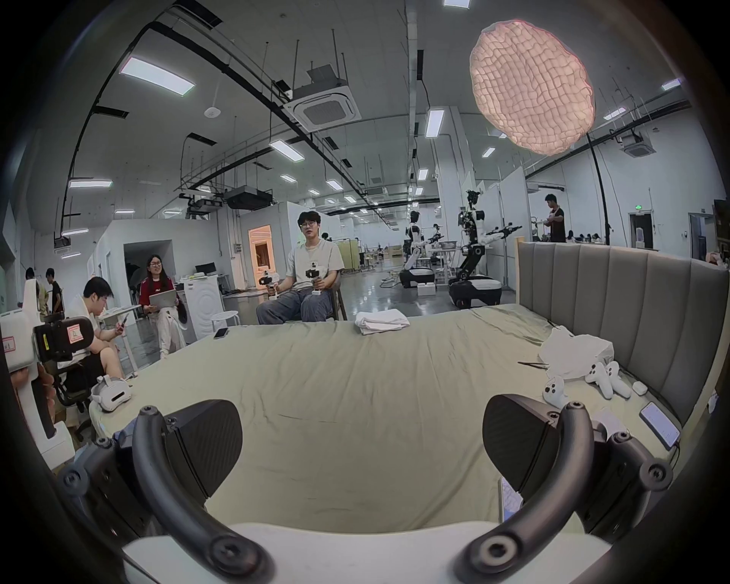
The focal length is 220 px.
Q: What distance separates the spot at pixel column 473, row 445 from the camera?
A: 0.326 m
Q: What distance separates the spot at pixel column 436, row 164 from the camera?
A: 5.402 m
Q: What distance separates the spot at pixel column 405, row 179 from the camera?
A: 7.413 m
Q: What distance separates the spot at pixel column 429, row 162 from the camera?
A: 6.287 m
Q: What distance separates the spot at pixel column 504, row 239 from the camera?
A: 3.067 m
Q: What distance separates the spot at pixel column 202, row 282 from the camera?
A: 2.316 m
